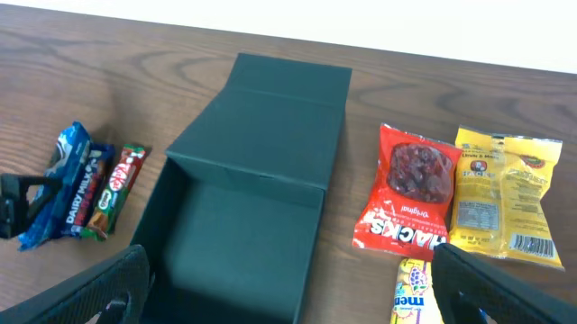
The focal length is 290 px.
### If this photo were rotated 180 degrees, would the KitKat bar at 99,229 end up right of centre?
yes

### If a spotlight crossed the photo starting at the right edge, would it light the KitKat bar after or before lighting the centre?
after

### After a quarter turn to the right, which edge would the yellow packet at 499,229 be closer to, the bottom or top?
bottom

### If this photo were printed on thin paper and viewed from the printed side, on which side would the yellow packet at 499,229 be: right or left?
right

